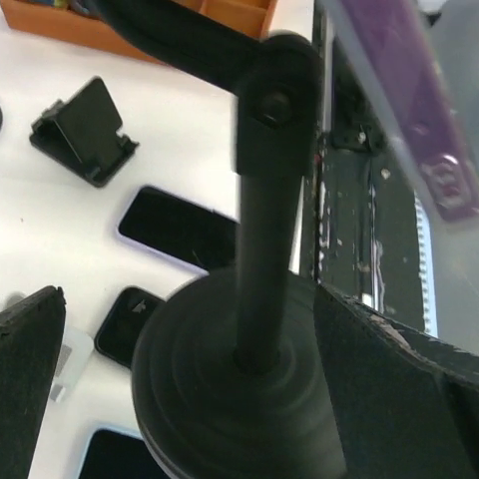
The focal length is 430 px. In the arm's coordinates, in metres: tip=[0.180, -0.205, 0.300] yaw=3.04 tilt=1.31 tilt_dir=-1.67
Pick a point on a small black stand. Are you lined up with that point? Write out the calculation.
Small black stand: at (76, 137)
Spot straight below the gripper: (187, 317)
Offset right in the picture ≈ -0.114 m
Offset up in the picture ≈ 0.236 m
Picture right, in the arm's axes = (cos(yaw), sin(yaw)) = (cos(3.04), sin(3.04)) = (-0.995, 0.101)
Picture up, in the arm's axes = (-sin(yaw), cos(yaw)) = (-0.101, -0.995)
Move = offset right · picture right + offset up · picture up = -0.114 · (-0.995, 0.101) + 0.236 · (-0.101, -0.995) = (0.090, -0.246) m
New position = tip + move = (0.180, -0.205) + (0.090, -0.246) = (0.270, -0.451) m
Length of the move = √(0.090² + (-0.246)²) = 0.262 m
Lined up (within 0.02 m)? 0.262 ≥ 0.02, so no
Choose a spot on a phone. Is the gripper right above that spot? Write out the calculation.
Phone: at (167, 225)
Spot straight below the gripper: (187, 317)
Offset right in the picture ≈ -0.023 m
Offset up in the picture ≈ 0.166 m
Picture right, in the arm's axes = (cos(yaw), sin(yaw)) = (cos(3.04), sin(3.04)) = (-0.995, 0.101)
Picture up, in the arm's axes = (-sin(yaw), cos(yaw)) = (-0.101, -0.995)
Move = offset right · picture right + offset up · picture up = -0.023 · (-0.995, 0.101) + 0.166 · (-0.101, -0.995) = (0.006, -0.167) m
New position = tip + move = (0.180, -0.205) + (0.006, -0.167) = (0.186, -0.372) m
Length of the move = √(0.006² + (-0.167)²) = 0.167 m
Lined up (within 0.02 m)? 0.167 ≥ 0.02, so no
